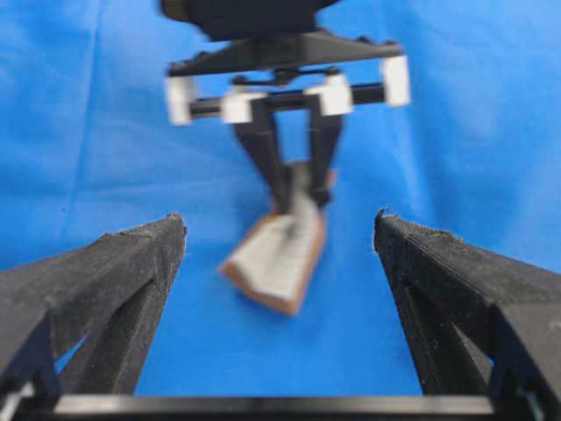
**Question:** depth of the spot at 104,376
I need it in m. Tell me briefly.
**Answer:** Depth: 0.126 m.

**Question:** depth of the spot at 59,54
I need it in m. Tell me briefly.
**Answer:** Depth: 0.537 m.

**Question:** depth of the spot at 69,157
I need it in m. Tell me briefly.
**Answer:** Depth: 0.469 m.

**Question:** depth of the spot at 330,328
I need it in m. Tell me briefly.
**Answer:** Depth: 0.367 m.

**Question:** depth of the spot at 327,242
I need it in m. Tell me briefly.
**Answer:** Depth: 0.398 m.

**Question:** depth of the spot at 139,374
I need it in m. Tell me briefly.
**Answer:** Depth: 0.135 m.

